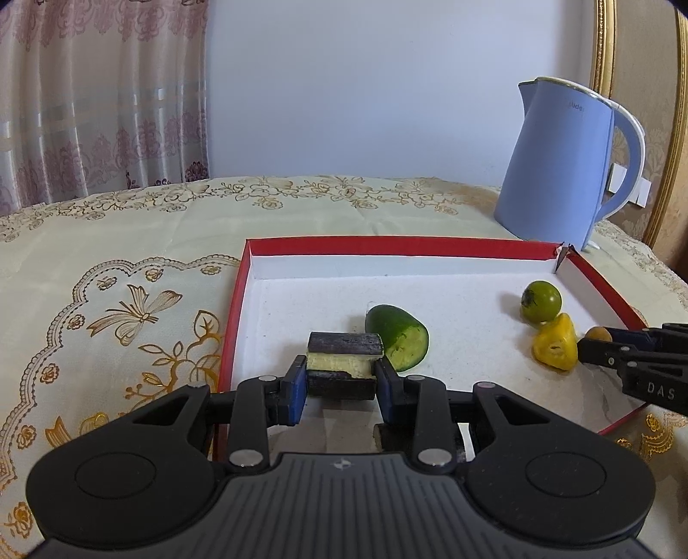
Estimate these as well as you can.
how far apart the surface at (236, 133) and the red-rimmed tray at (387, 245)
Roughly 1.014 meters.
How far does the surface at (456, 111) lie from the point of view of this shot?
The depth is 0.839 meters.
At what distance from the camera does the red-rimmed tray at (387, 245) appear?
0.257 meters, roughly.
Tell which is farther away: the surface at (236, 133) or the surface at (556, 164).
Looks like the surface at (236, 133).
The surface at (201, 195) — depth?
Looks like 0.392 meters.
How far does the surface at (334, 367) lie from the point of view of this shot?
It's about 0.140 meters away.
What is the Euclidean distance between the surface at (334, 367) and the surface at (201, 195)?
About 0.349 meters.
